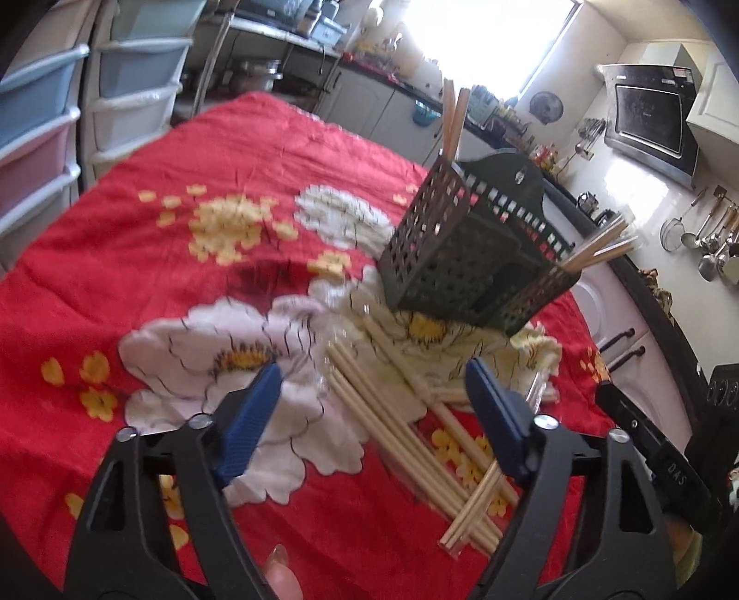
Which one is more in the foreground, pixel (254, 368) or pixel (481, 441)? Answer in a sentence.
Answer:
That's pixel (254, 368).
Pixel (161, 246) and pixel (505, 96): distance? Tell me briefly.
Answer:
Around 259.4 cm.
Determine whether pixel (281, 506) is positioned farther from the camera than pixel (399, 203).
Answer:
No
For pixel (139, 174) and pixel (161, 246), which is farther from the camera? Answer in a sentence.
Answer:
Pixel (139, 174) is further away.
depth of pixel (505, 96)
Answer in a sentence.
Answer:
That's 174.5 cm.
